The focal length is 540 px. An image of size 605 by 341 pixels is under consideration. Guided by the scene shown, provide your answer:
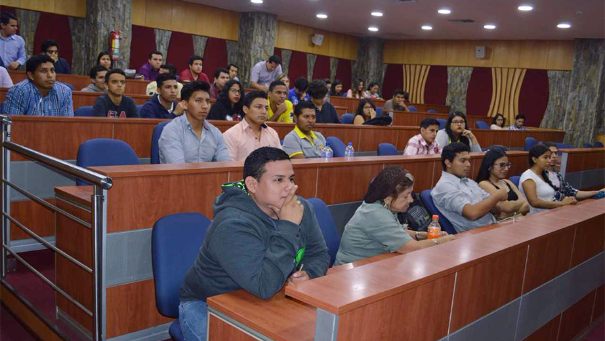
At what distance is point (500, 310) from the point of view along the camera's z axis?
2.46 m

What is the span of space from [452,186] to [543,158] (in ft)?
5.51

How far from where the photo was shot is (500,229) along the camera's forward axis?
2.75 metres

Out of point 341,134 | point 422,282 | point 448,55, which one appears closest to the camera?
point 422,282

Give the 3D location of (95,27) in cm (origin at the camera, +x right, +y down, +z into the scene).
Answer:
(-403, -279, 1041)

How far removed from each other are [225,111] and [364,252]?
355cm

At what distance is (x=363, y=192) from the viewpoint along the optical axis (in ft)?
14.6

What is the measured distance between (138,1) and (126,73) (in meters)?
3.36

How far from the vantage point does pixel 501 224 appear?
3.88 metres

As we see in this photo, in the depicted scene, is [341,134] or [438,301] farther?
[341,134]

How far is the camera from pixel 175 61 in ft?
41.9

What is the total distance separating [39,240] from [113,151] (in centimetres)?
91

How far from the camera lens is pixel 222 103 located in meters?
6.05

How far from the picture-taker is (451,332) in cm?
209

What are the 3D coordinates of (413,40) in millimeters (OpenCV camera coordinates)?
(3358, -3956, 16266)

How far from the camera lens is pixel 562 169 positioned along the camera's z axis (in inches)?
282

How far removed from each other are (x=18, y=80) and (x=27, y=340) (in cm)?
559

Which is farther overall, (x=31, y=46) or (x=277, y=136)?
(x=31, y=46)

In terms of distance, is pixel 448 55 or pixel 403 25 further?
pixel 448 55

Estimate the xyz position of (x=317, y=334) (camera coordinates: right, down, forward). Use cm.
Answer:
(5, 48, 156)

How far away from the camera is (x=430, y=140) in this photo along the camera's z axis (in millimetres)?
5930

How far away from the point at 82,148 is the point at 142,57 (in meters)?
9.19

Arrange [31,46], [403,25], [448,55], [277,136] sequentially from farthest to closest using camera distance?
[448,55] → [403,25] → [31,46] → [277,136]
